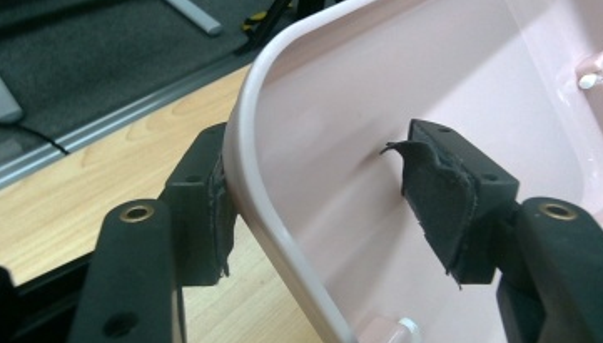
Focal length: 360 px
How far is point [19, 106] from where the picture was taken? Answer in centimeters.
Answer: 111.7 centimeters
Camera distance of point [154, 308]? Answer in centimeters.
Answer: 5.3 centimeters
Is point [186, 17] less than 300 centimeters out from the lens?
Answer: Yes
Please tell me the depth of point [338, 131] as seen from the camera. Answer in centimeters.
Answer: 12.4 centimeters
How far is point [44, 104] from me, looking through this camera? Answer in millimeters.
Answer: 1166 millimeters
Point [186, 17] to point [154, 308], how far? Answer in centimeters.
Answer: 169.2 centimeters
